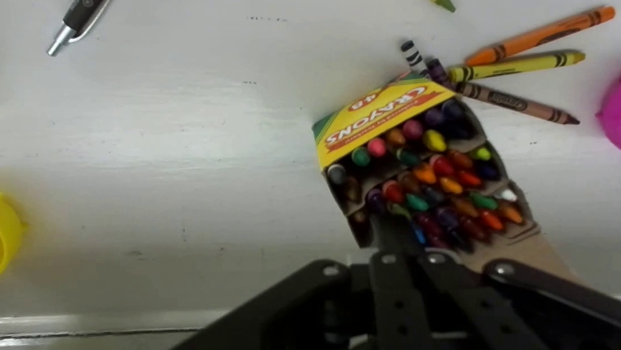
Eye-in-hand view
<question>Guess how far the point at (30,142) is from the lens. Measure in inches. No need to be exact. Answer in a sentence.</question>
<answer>Measured from the camera, the point at (30,142) is 11 inches away.</answer>
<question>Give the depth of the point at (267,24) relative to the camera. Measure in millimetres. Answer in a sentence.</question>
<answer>The range from the camera to the point at (267,24) is 256 millimetres.</answer>
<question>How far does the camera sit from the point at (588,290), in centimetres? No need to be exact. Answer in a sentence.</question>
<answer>The range from the camera to the point at (588,290) is 11 centimetres.</answer>
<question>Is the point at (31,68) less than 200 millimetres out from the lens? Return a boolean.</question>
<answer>False</answer>
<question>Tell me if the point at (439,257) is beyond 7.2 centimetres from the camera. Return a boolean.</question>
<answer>True</answer>
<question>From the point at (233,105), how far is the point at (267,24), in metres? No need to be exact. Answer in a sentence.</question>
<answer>A string stretched from the point at (233,105) to the point at (267,24) would measure 0.05 metres.</answer>
